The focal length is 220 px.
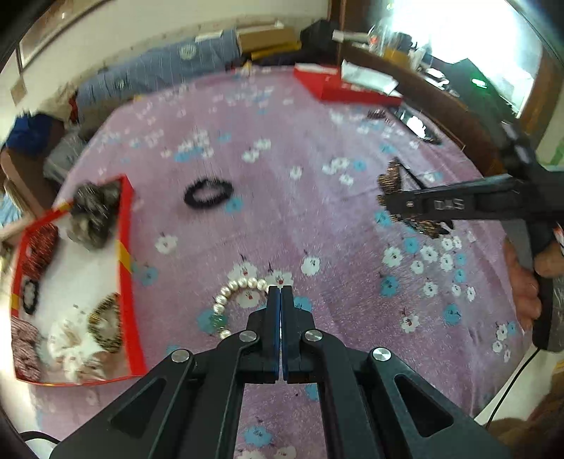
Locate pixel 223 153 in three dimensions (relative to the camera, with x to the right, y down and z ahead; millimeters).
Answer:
(-86, -124, 301)

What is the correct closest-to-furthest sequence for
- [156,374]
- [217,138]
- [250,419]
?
[156,374] < [250,419] < [217,138]

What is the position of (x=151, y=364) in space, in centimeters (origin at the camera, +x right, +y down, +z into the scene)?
(-11.8, 11.7, 14.7)

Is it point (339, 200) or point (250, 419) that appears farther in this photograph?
point (339, 200)

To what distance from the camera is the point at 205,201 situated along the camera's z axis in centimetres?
24.3

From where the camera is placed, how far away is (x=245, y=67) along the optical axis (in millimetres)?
919

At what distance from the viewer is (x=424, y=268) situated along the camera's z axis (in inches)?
8.03

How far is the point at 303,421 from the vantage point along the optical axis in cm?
12.7

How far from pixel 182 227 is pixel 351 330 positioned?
0.206 meters

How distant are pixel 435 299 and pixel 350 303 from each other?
10.4 cm

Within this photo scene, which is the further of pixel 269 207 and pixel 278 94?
pixel 278 94

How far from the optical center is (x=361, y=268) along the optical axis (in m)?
0.205

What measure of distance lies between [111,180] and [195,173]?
0.131 meters

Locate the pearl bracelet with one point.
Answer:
[235, 293]

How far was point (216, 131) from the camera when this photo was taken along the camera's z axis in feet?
1.106

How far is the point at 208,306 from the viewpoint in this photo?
0.183 metres

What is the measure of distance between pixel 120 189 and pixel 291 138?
0.265 m

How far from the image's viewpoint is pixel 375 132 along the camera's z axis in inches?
13.79
